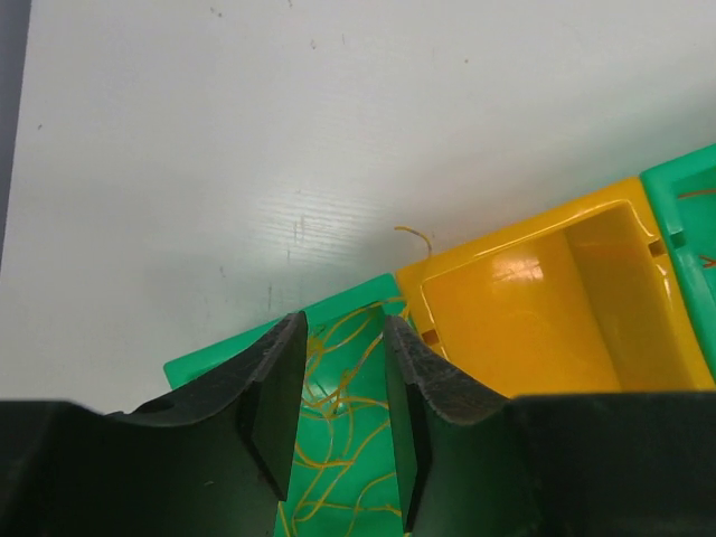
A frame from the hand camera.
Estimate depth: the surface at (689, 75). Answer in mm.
263 mm

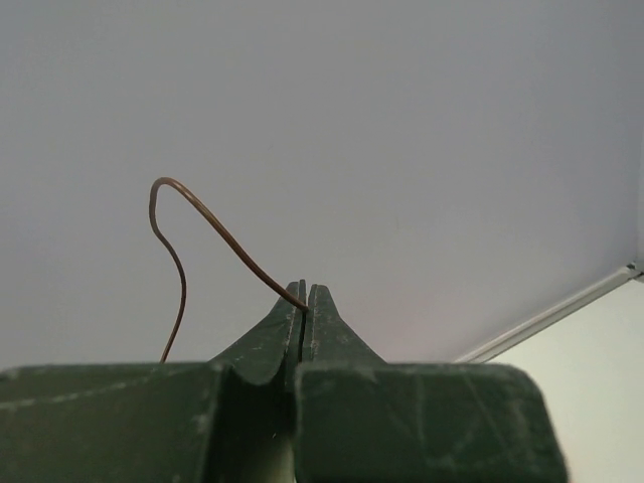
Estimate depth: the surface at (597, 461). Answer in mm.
526 mm

